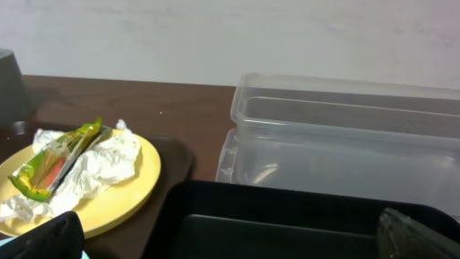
[request] How far must I push the gripper forward so the fingertips line up with the yellow plate near (102, 211)? No need to be exact.
[reply] 17cm.
[request] how far left right up down to get on the black tray near (245, 239)
No need to be exact.
[reply] Right by 2cm, down by 15cm.
[request] How far forward is the black tray near (245, 239), measured from the fingertips along where the gripper points? No need to be exact.
[reply] 15cm.
[request] I need to line up with the yellow plate near (102, 211). How far sideways? No need to be exact.
[reply] Left by 13cm.
